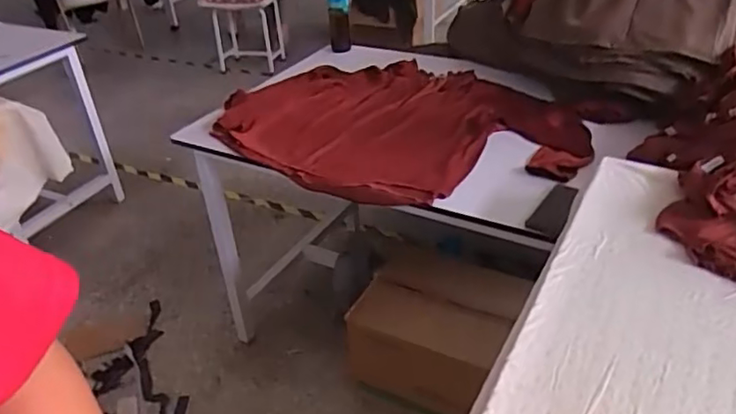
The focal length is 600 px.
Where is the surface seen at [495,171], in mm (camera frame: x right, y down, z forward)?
(284, -80, 1333)

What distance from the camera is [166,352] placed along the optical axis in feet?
6.57

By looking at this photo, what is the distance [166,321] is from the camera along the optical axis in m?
2.23

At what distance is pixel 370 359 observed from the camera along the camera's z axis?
1753 mm

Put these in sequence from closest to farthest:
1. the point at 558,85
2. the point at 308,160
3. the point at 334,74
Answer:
the point at 308,160 → the point at 558,85 → the point at 334,74

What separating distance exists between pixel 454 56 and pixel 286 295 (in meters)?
1.05

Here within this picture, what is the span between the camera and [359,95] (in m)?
1.76

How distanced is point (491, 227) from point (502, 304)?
505mm

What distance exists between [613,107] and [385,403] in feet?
3.39

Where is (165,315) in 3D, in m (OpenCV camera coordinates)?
(-0.777, 0.418, 2.294)

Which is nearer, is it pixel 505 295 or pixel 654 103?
pixel 654 103

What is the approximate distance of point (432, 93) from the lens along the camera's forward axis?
68.09 inches

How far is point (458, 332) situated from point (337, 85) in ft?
2.62

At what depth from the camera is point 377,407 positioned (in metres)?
1.75

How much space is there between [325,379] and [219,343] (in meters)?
0.43

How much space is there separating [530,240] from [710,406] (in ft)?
1.69

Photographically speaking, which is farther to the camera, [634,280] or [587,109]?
[587,109]

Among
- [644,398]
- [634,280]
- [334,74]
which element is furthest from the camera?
[334,74]

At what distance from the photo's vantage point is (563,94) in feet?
5.15

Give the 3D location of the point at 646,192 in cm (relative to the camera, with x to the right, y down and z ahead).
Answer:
(47.2, -2.5, 101.1)

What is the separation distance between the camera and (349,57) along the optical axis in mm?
2126

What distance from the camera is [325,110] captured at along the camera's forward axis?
5.561 ft

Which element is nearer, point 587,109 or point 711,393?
point 711,393
